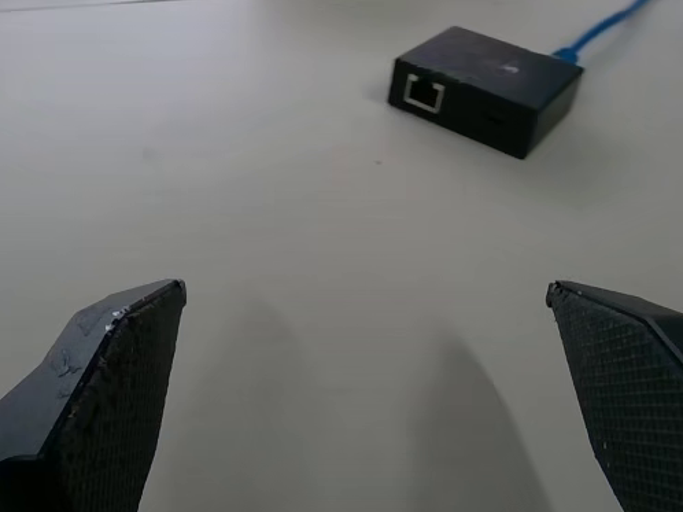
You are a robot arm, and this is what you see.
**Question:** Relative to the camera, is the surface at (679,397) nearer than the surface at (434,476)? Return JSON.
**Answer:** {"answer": true}

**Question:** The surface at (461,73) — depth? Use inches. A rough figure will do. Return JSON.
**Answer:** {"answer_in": 8}

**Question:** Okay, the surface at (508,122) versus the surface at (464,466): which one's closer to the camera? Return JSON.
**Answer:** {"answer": "surface at (464,466)"}

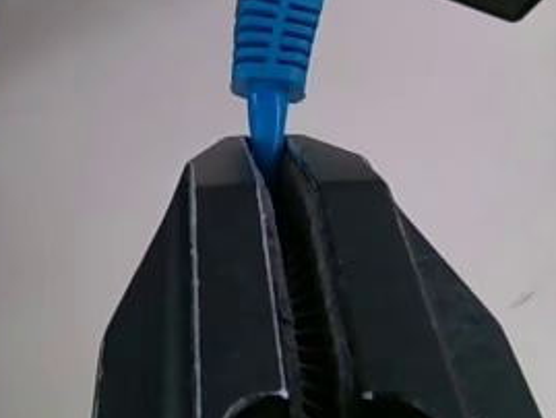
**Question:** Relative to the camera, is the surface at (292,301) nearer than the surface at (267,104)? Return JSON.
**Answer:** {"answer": true}

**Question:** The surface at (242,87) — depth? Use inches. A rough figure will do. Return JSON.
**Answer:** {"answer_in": 4}

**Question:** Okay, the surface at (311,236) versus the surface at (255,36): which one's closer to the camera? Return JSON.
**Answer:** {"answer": "surface at (311,236)"}

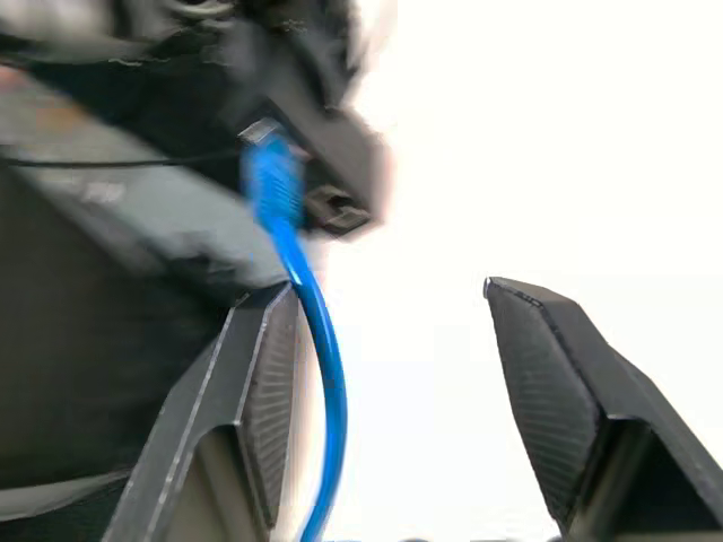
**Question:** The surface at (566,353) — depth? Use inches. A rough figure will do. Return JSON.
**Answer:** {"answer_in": 3}

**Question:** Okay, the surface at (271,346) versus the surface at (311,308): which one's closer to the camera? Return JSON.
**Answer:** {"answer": "surface at (271,346)"}

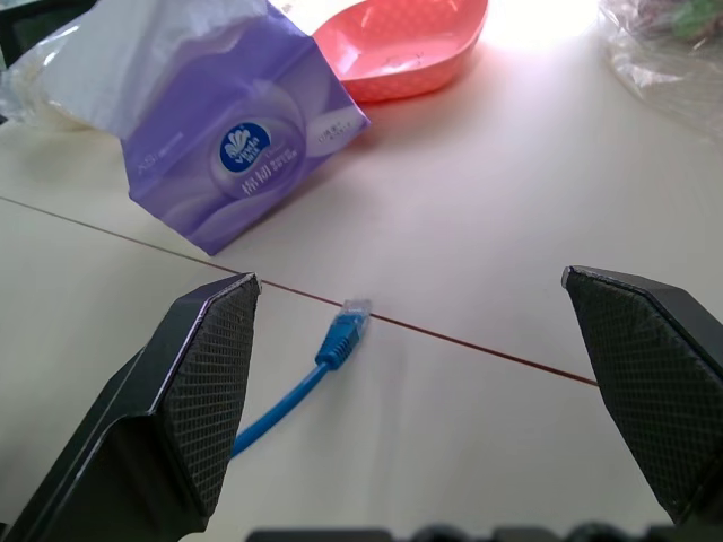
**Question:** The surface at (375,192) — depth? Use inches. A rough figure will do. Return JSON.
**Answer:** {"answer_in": 11}

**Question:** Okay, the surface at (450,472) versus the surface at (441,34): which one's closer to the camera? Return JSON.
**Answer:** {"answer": "surface at (450,472)"}

